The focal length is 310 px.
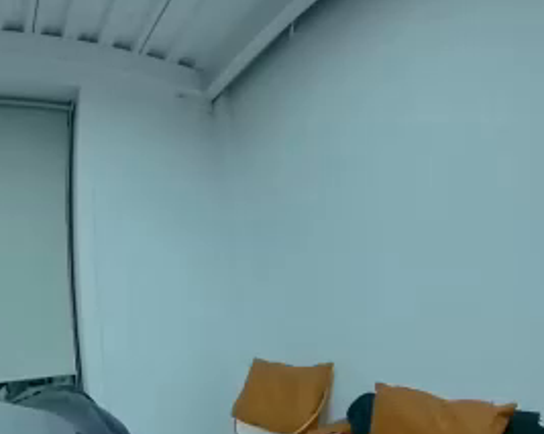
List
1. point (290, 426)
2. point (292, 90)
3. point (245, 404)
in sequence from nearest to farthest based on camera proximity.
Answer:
point (290, 426), point (245, 404), point (292, 90)

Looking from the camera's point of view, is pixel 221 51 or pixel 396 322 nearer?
pixel 396 322

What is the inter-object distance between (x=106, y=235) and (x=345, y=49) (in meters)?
1.734

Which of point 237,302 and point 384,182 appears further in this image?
point 237,302

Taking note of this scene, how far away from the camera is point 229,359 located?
191.3 cm

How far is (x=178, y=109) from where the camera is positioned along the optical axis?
232.8 centimetres

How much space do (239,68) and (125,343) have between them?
2.025m

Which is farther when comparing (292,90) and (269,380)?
(292,90)

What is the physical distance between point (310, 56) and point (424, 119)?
878mm

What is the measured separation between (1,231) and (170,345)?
1.272 m

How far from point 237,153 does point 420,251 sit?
146.4 centimetres

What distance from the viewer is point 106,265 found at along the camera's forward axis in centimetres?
160.5

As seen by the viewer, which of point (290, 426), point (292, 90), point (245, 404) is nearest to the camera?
point (290, 426)

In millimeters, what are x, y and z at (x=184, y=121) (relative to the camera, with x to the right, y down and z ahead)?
(-624, -741, 2322)

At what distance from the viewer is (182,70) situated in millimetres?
2346

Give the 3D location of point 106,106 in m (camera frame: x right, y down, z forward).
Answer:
(-1.055, -0.804, 1.942)

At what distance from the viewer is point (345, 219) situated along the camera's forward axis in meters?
1.654

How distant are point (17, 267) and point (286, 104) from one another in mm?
1946

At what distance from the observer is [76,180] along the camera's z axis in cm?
165.6

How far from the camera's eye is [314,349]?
1586 mm

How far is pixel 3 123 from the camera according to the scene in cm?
160.1

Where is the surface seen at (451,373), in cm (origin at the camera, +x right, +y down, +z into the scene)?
(76.5, 57.4, 111.9)

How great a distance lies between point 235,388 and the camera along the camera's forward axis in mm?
1875
